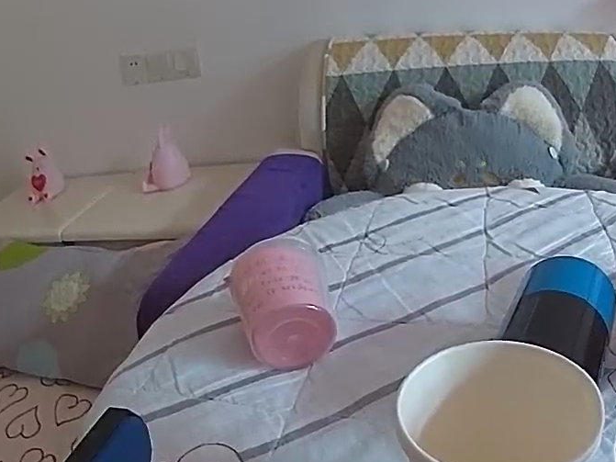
Q: Would a small pan to the right move the white paper cup near (496,422) closer to the edge of the picture?
A: No.
Q: Which way would a fan aimed from the pink translucent plastic cup near (277,285) at the white paper cup near (496,422) push the air, left or right as seen by the camera?
A: Right.
